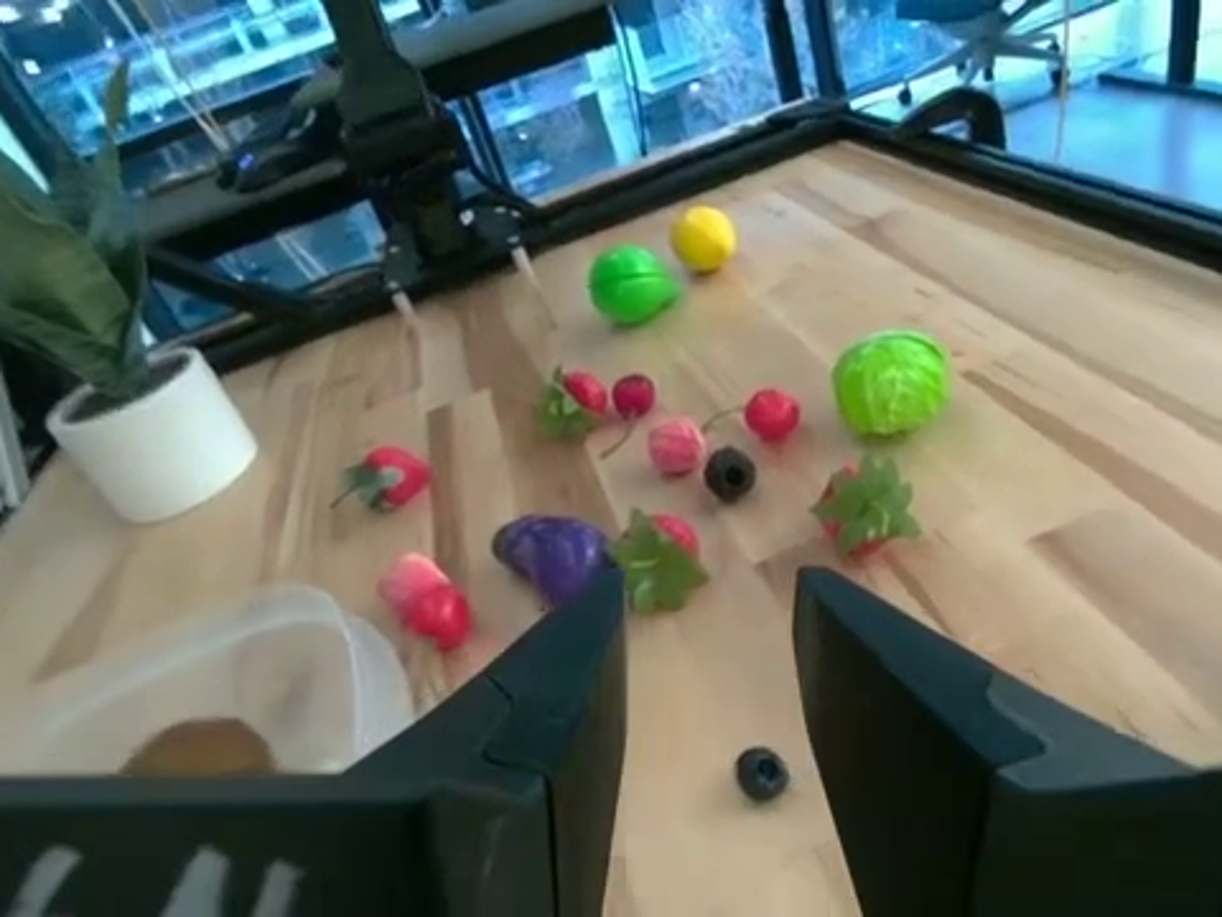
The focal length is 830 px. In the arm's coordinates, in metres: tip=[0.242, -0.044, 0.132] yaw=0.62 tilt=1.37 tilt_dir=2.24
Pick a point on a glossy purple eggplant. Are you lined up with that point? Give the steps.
Glossy purple eggplant: at (551, 548)
Spot straight below the gripper: below the picture
Gap right in the picture ≈ -0.084 m
Gap up in the picture ≈ 0.182 m
Picture right, in the arm's axes = (cos(yaw), sin(yaw)) = (cos(0.62), sin(0.62)) = (0.814, 0.581)
Picture up, in the arm's axes = (-sin(yaw), cos(yaw)) = (-0.581, 0.814)
Move = gap right · picture right + gap up · picture up = -0.084 · (0.814, 0.581) + 0.182 · (-0.581, 0.814) = (-0.174, 0.099) m
Goal = tip + move = (0.242, -0.044) + (-0.174, 0.099) = (0.068, 0.055) m
Length of the move = √((-0.174)² + 0.099²) = 0.200 m
Lined up (within 0.02 m)? 0.200 ≥ 0.02, so no
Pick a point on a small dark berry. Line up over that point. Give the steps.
Small dark berry: at (731, 469)
Spot straight below the gripper: below the picture
Gap right in the picture ≈ -0.007 m
Gap up in the picture ≈ 0.224 m
Picture right, in the arm's axes = (cos(yaw), sin(yaw)) = (cos(0.62), sin(0.62)) = (0.814, 0.581)
Picture up, in the arm's axes = (-sin(yaw), cos(yaw)) = (-0.581, 0.814)
Move = gap right · picture right + gap up · picture up = -0.007 · (0.814, 0.581) + 0.224 · (-0.581, 0.814) = (-0.136, 0.178) m
Goal = tip + move = (0.242, -0.044) + (-0.136, 0.178) = (0.106, 0.134) m
Length of the move = √((-0.136)² + 0.178²) = 0.224 m
Lined up before the move (within 0.02 m)? 0.224 ≥ 0.02, so no
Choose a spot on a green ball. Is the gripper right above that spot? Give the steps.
Green ball: at (889, 378)
Spot straight below the gripper: below the picture
Gap right in the picture ≈ 0.066 m
Gap up in the picture ≈ 0.234 m
Picture right, in the arm's axes = (cos(yaw), sin(yaw)) = (cos(0.62), sin(0.62)) = (0.814, 0.581)
Picture up, in the arm's axes = (-sin(yaw), cos(yaw)) = (-0.581, 0.814)
Move = gap right · picture right + gap up · picture up = 0.066 · (0.814, 0.581) + 0.234 · (-0.581, 0.814) = (-0.082, 0.229) m
Goal = tip + move = (0.242, -0.044) + (-0.082, 0.229) = (0.160, 0.185) m
Length of the move = √((-0.082)² + 0.229²) = 0.243 m
Lined up (within 0.02 m)? 0.243 ≥ 0.02, so no
